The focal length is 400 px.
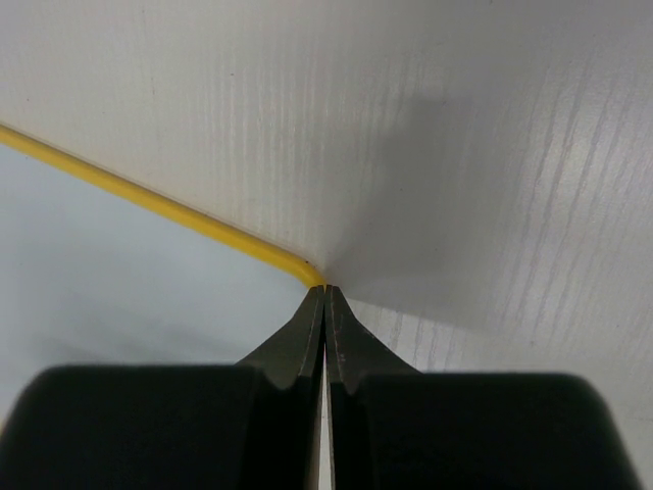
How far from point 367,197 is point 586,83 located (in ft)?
0.224

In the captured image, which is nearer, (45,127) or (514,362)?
(514,362)

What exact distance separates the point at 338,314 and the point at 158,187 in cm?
9.9

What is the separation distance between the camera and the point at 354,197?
13.7 cm

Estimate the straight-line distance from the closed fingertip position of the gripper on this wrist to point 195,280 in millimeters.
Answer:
63

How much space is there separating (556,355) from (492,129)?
8.0cm

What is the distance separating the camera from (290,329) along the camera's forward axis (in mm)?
102

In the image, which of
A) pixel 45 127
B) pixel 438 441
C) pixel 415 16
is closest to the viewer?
pixel 438 441

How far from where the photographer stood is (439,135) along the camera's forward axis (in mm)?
120

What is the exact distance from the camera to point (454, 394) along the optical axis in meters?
0.032

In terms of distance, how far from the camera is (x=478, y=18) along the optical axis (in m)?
0.106

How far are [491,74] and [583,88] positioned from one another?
24 mm

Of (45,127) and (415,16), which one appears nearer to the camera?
(415,16)

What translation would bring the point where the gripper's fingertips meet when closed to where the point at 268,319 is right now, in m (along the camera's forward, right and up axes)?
(0.022, -0.024, -0.012)

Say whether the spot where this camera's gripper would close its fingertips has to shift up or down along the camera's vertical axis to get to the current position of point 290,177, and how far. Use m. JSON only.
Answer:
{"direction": "up", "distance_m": 0.044}

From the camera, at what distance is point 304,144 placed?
0.136 m

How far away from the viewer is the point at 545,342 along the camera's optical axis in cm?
13.5

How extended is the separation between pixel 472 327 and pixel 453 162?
0.194 feet

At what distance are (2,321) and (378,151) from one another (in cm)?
25.3

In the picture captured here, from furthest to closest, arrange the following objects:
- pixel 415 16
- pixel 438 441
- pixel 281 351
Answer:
1. pixel 415 16
2. pixel 281 351
3. pixel 438 441

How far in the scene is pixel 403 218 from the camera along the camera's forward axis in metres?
0.135

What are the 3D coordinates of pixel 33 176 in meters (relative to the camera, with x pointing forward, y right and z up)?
(0.185, -0.138, 0.035)

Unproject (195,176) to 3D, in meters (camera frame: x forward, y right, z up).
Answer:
(0.155, -0.052, 0.029)

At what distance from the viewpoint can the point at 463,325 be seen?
143 mm

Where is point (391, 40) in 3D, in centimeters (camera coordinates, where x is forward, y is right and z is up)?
(11.5, 1.8, 6.1)

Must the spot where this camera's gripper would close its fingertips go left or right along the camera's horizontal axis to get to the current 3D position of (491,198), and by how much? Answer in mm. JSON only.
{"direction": "right", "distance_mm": 52}
